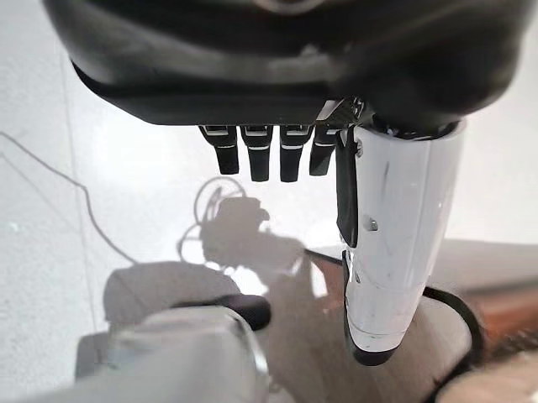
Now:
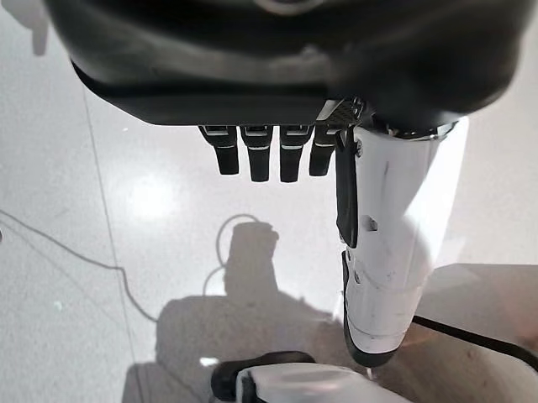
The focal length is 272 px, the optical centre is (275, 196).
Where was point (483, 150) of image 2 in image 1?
[466, 130]
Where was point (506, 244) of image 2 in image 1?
[469, 222]
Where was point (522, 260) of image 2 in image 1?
[480, 239]
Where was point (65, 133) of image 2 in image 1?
[31, 47]
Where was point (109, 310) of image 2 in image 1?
[68, 237]
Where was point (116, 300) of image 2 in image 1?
[76, 228]
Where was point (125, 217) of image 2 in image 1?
[91, 147]
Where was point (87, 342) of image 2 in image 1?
[42, 266]
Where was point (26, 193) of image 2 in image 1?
out of view
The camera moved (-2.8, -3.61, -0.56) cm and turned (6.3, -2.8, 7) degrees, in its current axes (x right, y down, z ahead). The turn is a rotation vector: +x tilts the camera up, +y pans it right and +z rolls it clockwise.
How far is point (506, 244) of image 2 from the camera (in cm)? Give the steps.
In image 1: (469, 222)
Lens distortion: small
Without the rotation = (469, 222) rotated by (-6.3, 2.8, -7) degrees = (496, 228)
Shift in y = 228 − 244 = -16 px
Pixels from centre = 228 − 196 = 32 px
Depth = (focal length × move down − pixels from centre × move ahead) ÷ shift = (272 × (-3.61) − 32 × (-0.56)) ÷ (-16) = (-981.92 − (-17.92)) ÷ (-16) = -964 ÷ (-16) = 60.2 cm
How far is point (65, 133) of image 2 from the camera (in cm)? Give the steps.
In image 1: (31, 47)
Lens distortion: small
Without the rotation = (31, 47) rotated by (-6.3, 2.8, -7) degrees = (51, 116)
Shift in y = 116 − 133 = -17 px
Pixels from centre = 116 − 196 = -80 px
Depth = (focal length × move down − pixels from centre × move ahead) ÷ shift = (272 × (-3.61) − (-80) × (-0.56)) ÷ (-17) = (-981.92 − 44.8) ÷ (-17) = -1026.72 ÷ (-17) = 60.4 cm
